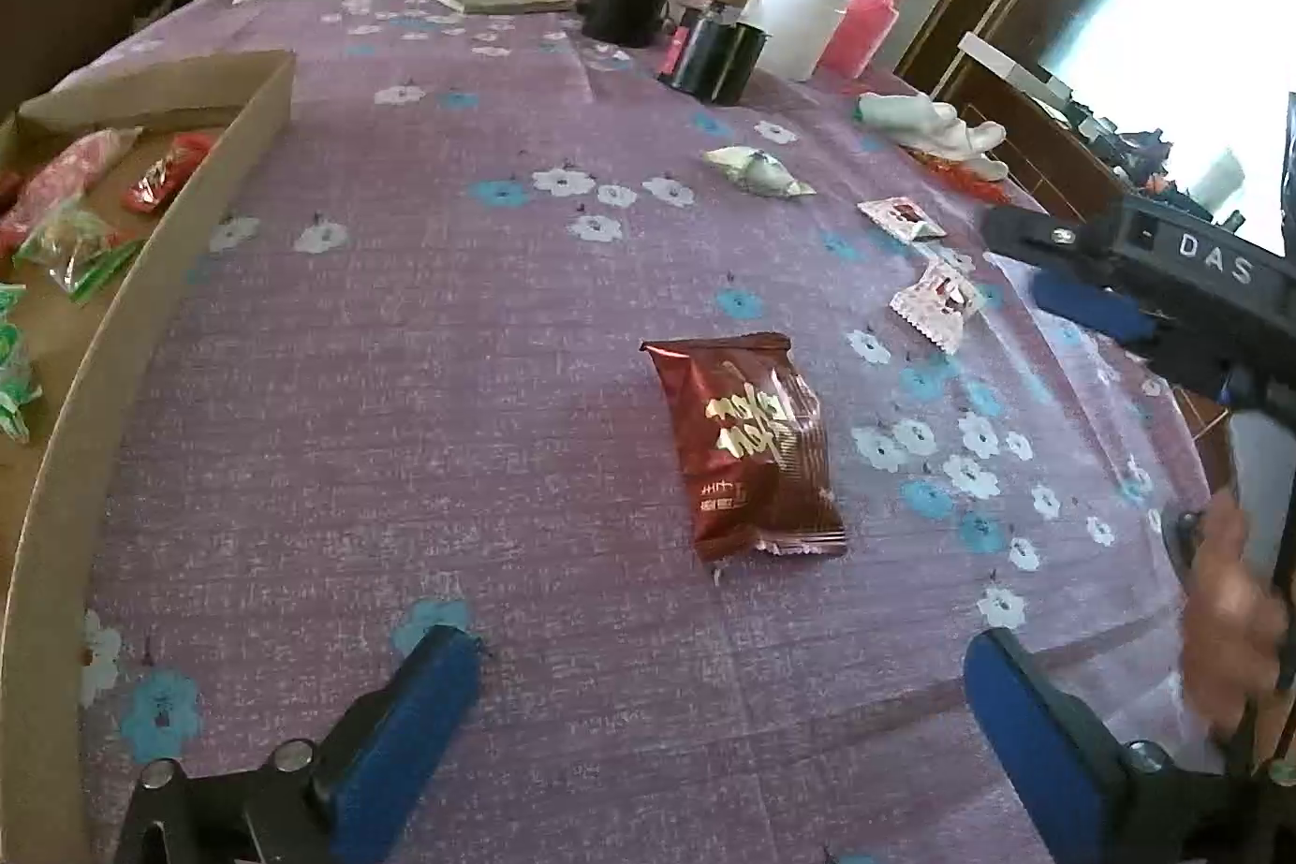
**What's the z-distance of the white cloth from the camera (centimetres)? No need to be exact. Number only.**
38

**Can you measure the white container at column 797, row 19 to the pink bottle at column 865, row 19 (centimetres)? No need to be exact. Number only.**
14

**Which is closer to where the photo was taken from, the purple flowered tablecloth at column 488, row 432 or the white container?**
purple flowered tablecloth

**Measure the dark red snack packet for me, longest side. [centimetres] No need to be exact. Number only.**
6

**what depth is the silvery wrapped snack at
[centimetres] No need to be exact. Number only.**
26

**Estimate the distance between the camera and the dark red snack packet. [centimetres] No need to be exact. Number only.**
15

